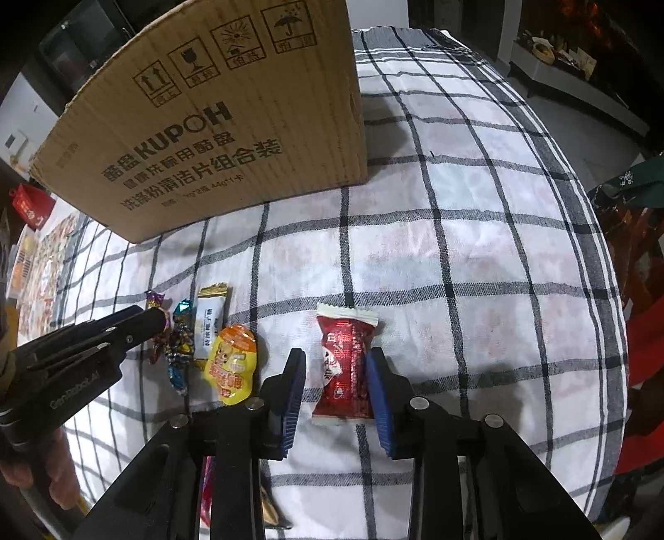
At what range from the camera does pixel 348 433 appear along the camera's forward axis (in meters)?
0.125

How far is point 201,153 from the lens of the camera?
118 mm

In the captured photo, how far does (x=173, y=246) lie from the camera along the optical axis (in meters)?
0.187

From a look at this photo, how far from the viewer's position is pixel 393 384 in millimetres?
92

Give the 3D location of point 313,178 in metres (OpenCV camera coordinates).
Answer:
(-0.014, -0.071, 0.158)

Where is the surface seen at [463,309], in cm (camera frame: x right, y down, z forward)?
(7.4, 1.3, 13.5)

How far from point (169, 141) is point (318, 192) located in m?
0.108

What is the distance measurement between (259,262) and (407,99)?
0.212m

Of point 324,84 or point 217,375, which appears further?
point 217,375

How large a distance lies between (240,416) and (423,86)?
0.316 metres

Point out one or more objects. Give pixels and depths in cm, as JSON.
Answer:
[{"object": "red snack packet", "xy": [345, 366], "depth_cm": 12.0}]

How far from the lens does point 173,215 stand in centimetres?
16.9

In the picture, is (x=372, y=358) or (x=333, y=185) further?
(x=333, y=185)

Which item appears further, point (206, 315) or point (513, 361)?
point (206, 315)

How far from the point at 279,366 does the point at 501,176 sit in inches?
8.24

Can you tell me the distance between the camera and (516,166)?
0.156 metres

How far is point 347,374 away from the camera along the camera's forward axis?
11.9cm

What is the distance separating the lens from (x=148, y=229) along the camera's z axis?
180mm
